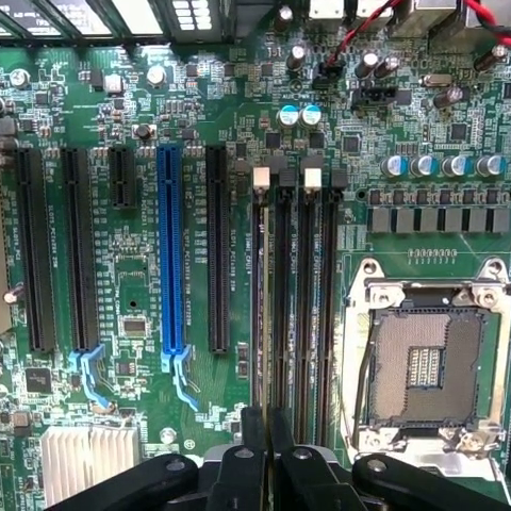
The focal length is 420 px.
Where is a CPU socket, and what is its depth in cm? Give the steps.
Position in the image: (423, 367)
Edge pixels: (339, 357), (507, 370)
Size in the image = √((507 - 339)² + (370 - 357)²) = 169 px
True size ≈ 8.0 cm
Depth = focal length × true size / size in the image = 420 × 8.0 / 169 = 19.9 cm
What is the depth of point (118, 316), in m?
0.195
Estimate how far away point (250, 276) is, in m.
0.190
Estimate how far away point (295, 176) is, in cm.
16.5
